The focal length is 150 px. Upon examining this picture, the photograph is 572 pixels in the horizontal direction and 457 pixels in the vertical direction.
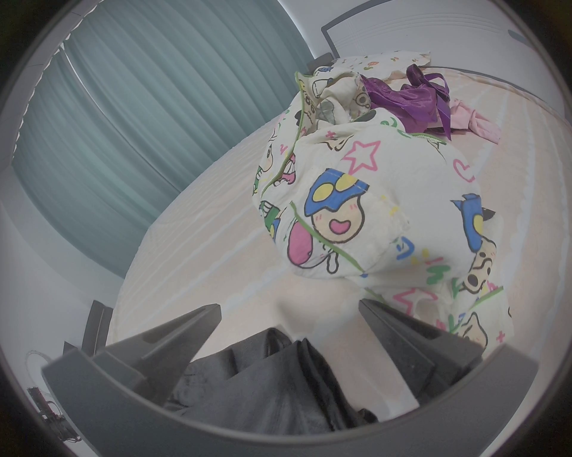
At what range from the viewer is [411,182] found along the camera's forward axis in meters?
0.062

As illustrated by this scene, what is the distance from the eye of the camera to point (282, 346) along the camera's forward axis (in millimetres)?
106

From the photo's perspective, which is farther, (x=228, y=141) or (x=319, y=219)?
(x=228, y=141)

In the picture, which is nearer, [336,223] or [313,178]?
[336,223]

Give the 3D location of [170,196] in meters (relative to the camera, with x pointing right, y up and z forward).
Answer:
(-1.070, 0.307, 1.214)

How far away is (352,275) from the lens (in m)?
0.081

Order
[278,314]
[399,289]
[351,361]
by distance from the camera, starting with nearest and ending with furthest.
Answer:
[399,289], [351,361], [278,314]

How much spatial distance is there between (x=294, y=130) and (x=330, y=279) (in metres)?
0.154

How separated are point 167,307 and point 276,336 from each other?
0.834 feet

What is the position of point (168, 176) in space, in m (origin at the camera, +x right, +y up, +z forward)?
(-1.027, 0.462, 1.115)

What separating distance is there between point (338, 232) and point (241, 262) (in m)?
0.156

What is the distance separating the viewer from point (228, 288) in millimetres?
184

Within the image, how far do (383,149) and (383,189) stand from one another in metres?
0.028

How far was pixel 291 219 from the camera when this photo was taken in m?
0.108

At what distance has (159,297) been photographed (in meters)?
0.265

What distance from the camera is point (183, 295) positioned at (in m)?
0.222

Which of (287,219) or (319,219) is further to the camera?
(287,219)

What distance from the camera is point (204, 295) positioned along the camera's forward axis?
198mm

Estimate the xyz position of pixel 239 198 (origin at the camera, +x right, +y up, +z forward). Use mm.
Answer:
(-102, 68, 327)

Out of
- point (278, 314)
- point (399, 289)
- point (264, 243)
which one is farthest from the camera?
point (264, 243)

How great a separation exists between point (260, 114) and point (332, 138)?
4.482 ft

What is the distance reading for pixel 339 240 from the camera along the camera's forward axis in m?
0.079

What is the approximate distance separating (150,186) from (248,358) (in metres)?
1.622
